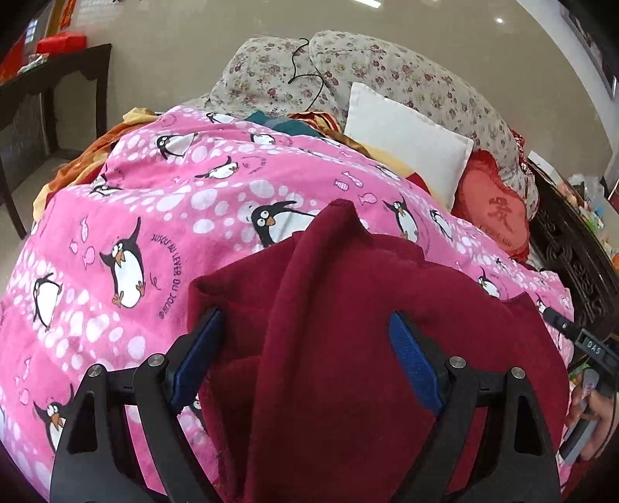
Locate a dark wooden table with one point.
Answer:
(47, 101)

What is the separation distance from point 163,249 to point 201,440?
117mm

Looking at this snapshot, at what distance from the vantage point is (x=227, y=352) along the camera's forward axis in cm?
10.3

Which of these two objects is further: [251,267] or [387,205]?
[387,205]

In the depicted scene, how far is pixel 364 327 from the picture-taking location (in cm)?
11.1

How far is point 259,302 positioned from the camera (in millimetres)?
117

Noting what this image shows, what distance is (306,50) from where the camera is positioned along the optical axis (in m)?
0.523

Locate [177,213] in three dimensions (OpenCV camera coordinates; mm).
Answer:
(-85, -26, 141)

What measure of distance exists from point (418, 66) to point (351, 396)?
0.830 m

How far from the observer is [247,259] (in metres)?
0.125

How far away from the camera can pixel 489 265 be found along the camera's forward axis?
30.6 centimetres

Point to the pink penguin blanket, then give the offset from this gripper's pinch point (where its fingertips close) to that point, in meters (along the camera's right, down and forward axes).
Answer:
(163, 217), offset (-0.094, -0.059, 0.006)

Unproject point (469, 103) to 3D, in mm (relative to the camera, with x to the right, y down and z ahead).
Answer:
(545, -497, 537)

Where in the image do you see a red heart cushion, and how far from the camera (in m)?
[495, 209], 0.579 m

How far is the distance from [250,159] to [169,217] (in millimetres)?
110

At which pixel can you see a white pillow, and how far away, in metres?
(406, 136), 0.528 metres

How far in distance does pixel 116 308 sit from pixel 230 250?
8.8cm

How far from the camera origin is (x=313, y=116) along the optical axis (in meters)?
0.534

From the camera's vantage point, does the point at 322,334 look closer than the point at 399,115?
Yes

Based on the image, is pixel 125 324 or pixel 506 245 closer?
pixel 125 324

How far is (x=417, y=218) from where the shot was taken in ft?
0.776

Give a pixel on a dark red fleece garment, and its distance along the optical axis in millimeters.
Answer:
[348, 329], 109 millimeters
